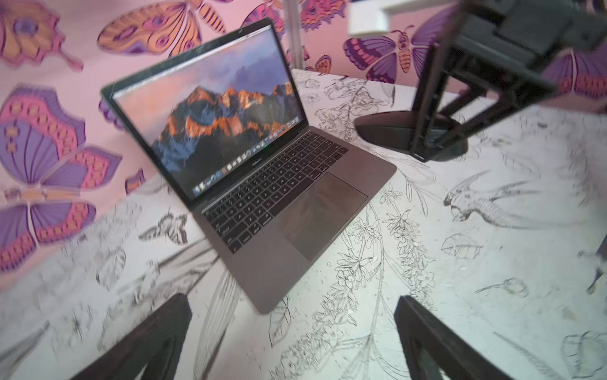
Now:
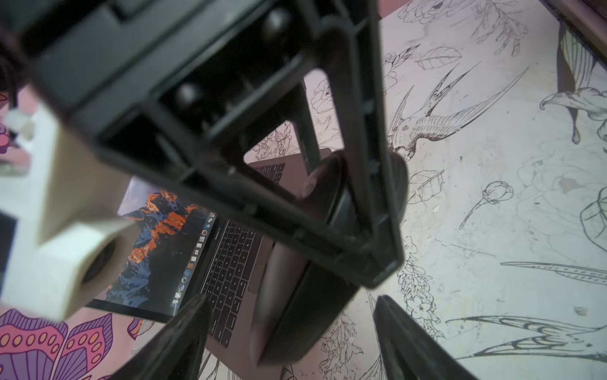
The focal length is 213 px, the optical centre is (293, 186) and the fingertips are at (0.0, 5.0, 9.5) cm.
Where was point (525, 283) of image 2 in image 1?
[504, 354]
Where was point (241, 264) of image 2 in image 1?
[271, 200]
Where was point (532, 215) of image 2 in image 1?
[532, 317]
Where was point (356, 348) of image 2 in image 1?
[352, 320]
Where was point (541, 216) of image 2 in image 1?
[538, 321]
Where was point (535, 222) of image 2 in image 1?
[532, 323]
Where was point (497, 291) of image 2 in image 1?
[481, 346]
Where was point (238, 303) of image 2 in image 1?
[257, 228]
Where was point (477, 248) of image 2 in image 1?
[481, 312]
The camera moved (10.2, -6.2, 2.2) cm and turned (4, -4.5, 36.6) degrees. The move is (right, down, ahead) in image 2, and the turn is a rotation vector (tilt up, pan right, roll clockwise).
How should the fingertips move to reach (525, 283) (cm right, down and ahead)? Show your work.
In image 1: (504, 354)
Lens distortion: small, but non-square pixels can throw off triangulation
Depth by eye ~ 16.4 cm
Right of the camera ~ 17.9 cm
Down from the camera ~ 7.0 cm
Offset = (right, down, depth) - fingertips = (17.9, 7.0, 16.4) - (0.0, 5.0, 9.5) = (17.9, 2.0, 6.9) cm
Is that point where the fingertips would close? no
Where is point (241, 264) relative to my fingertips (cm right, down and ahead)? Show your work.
In image 1: (271, 200)
Lens distortion: small
Without the rotation = (271, 200) rotated by (-4, 4.5, -36.6) degrees = (304, 219)
Disparity in x = 304 - 241 = 63 px
Pixels from centre = 304 - 293 = 11 px
Depth = (focal length * move right - pixels from centre * move ahead) / disparity = (213 * 10.2 - 11 * 2.2) / 63 = (2172.6 - 24.2) / 63 = 2148.4 / 63 = 34.1 cm
Right of the camera ~ -8.4 cm
Down from the camera ~ 11.7 cm
Offset = (right, down, depth) - fingertips = (-8.4, 11.7, 34.1) - (0.0, 5.0, 9.5) = (-8.4, 6.7, 24.6) cm
Is that point where the fingertips would close? no
